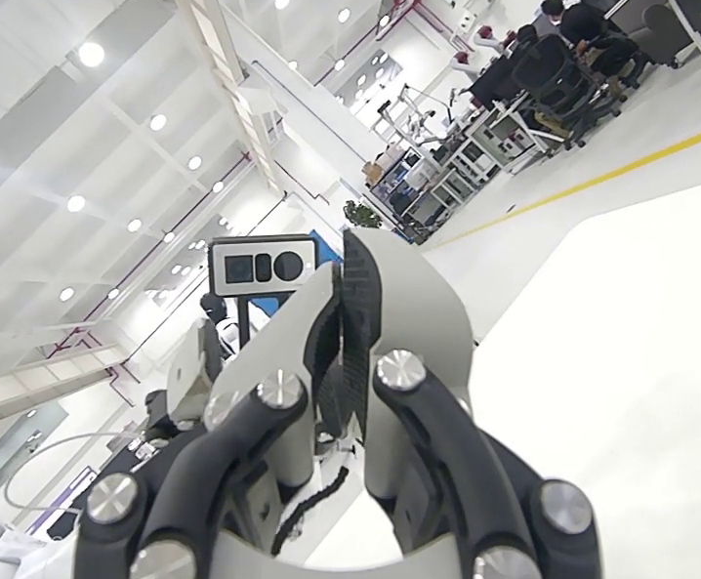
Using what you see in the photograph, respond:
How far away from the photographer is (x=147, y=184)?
553.3 cm

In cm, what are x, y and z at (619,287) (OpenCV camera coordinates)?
(24.9, -0.4, 44.1)

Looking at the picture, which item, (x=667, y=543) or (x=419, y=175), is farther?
(x=419, y=175)

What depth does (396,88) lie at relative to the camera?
20.620 feet

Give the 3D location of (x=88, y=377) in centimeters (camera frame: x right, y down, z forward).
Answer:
(-353.1, 118.4, 606.4)

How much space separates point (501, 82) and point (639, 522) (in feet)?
16.827

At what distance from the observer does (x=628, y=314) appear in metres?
0.400

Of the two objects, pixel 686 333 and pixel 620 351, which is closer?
pixel 686 333

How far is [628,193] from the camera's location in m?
2.597

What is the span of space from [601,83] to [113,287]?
20.680 feet

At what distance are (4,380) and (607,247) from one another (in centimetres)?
693.9

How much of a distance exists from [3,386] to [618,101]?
7.591 metres

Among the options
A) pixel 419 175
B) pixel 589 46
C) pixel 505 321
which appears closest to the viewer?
pixel 505 321

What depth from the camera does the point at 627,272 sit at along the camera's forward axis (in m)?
0.449

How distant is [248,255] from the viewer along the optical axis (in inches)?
10.95

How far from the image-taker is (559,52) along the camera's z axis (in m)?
4.186

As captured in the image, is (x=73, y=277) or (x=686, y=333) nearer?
(x=686, y=333)

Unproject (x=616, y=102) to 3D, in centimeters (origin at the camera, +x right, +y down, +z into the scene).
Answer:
(249.6, -175.8, 431.7)

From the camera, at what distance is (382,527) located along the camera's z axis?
491 millimetres

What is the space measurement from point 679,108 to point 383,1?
4756 millimetres

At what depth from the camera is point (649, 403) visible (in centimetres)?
31.1

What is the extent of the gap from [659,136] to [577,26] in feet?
6.353

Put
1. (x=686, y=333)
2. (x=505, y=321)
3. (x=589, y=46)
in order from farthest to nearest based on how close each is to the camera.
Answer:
(x=589, y=46) → (x=505, y=321) → (x=686, y=333)
